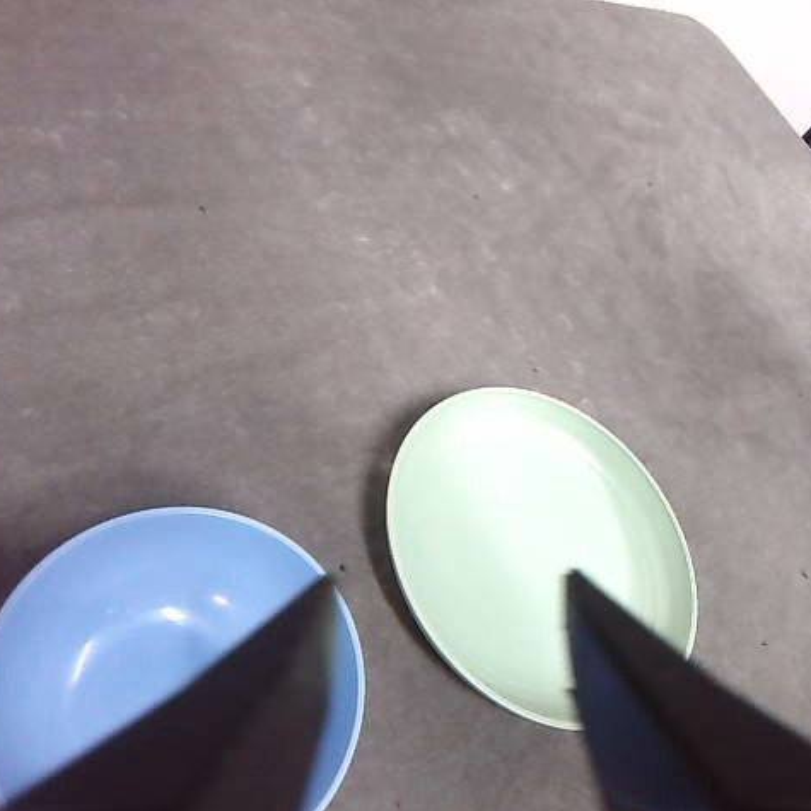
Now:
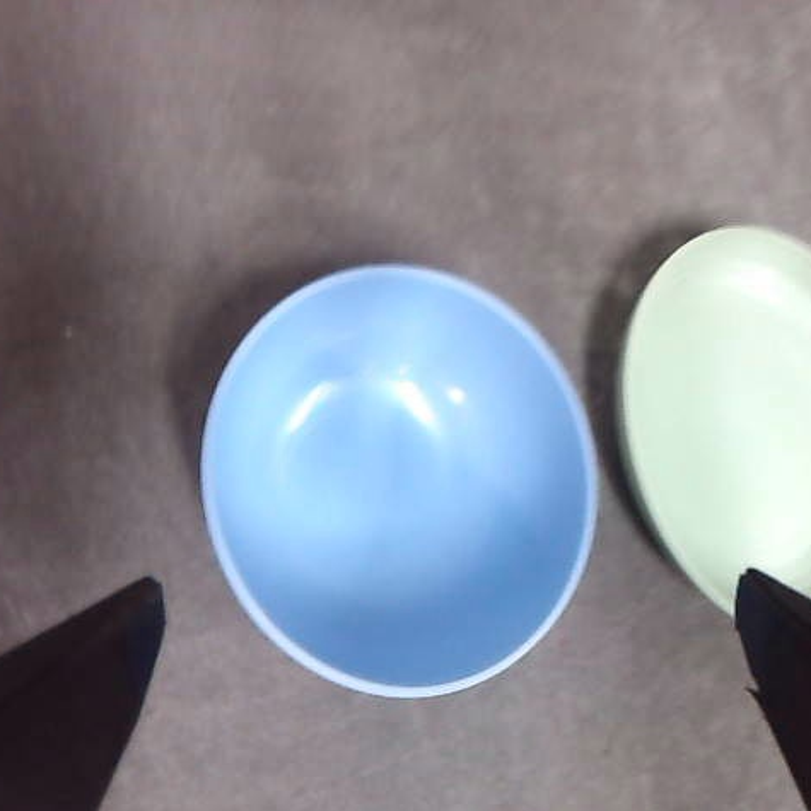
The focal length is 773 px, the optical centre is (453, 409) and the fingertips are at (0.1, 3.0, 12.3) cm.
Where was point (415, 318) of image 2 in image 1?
[170, 551]
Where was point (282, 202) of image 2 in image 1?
[48, 485]
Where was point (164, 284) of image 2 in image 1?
out of view
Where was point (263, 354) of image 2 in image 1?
[21, 623]
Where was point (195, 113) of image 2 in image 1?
out of view
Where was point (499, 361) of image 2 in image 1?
[259, 565]
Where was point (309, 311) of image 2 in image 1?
[60, 575]
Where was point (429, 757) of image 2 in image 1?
out of view
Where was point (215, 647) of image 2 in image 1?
out of view
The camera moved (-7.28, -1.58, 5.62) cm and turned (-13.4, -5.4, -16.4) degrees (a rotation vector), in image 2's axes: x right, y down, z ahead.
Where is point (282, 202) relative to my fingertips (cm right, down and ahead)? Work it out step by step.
Match in image 1: (48, 485)
Lens distortion: small
With the camera's turn undone = (48, 485) rotated by (13.4, 5.4, 16.4) degrees = (149, 201)
Disparity in x = 149 - 282 = -133 px
Pixels from centre = 149 - 453 = -304 px
Depth = (focal length · move right - pixels from centre · move ahead) / disparity = (773 · (-7.28) - (-304) · 5.62) / (-133) = (-5627.44 - (-1708.48)) / (-133) = -3918.96 / (-133) = 29.5 cm
Right of the camera = (x - centre x) · depth / focal length = (282 - 453) · 29.5 / 773 = -6.5 cm
Down from the camera = (y - centre y) · depth / focal length = (202 - 409) · 29.5 / 773 = -7.9 cm
From the fingertips = (right, down, depth) - fingertips = (-6.5, -7.9, 29.5) - (0.1, 3.0, 12.3) = (-6.6, -10.9, 17.2) cm
If I closed now, would that point be between the fingertips? no
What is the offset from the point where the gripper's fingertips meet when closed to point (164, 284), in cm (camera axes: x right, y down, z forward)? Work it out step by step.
Match in image 1: out of view, so can't triangulate
Depth by eye ≈ 27.6 cm
Right of the camera = (x - centre x) · depth / focal length = (164 - 453) · 27.6 / 773 = -10.3 cm
Down from the camera = (y - centre y) · depth / focal length = (284 - 409) · 27.6 / 773 = -4.5 cm
From the fingertips = (right, down, depth) - fingertips = (-10.3, -4.5, 27.6) - (0.1, 3.0, 12.3) = (-10.4, -7.5, 15.3) cm
If I closed now, would that point be between the fingertips? no
